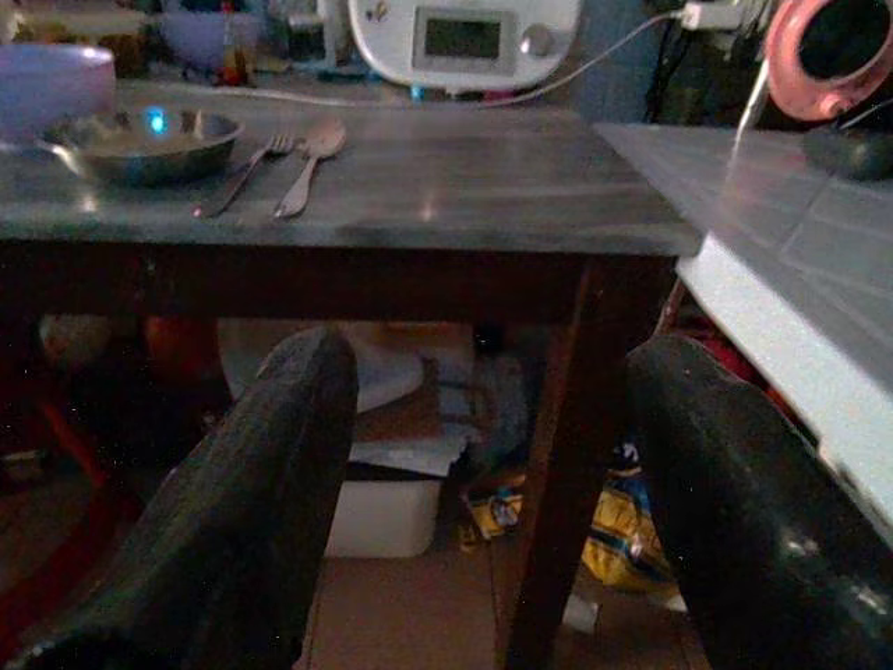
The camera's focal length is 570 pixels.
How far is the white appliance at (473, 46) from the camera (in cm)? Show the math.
Actual size ≈ 26.4 cm
Opposite edges: (357, 46), (569, 46)
Size in the image = 569 − 357 = 212 px
Distance from the camera = focal length × actual size / size in the image = 570 × 26.4 / 212 = 71.0 cm
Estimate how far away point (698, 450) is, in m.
0.073
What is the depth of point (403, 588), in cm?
91.3
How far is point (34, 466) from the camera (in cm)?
99.4
